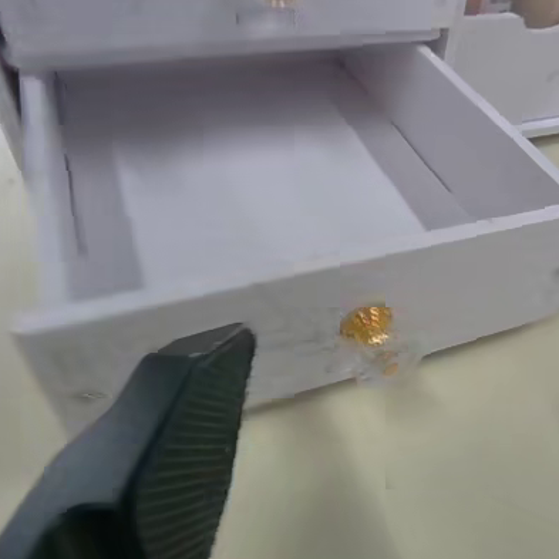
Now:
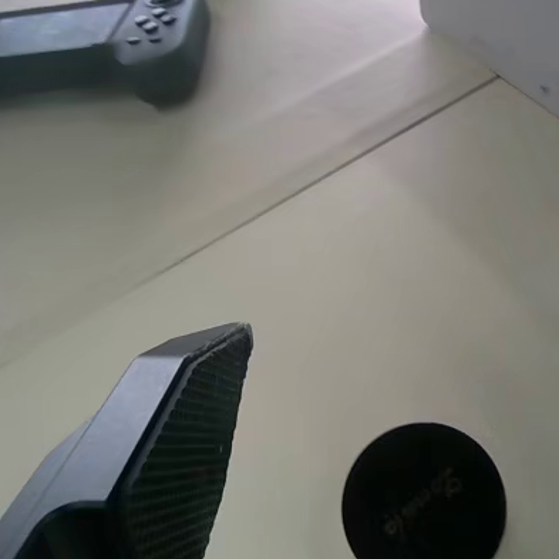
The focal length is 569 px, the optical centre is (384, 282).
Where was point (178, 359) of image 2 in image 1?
on the gripper
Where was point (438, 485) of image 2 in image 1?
out of view
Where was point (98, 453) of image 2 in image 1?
on the gripper
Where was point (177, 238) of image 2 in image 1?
out of view
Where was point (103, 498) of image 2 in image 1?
on the gripper
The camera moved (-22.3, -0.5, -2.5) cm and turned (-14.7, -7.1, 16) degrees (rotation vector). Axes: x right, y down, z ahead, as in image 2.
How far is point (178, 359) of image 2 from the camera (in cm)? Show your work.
Match in image 1: it moves with the camera, so can't triangulate
Depth ≈ 7.4 cm
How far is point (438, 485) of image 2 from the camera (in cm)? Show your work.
Match in image 1: out of view, so can't triangulate
Depth ≈ 16.2 cm
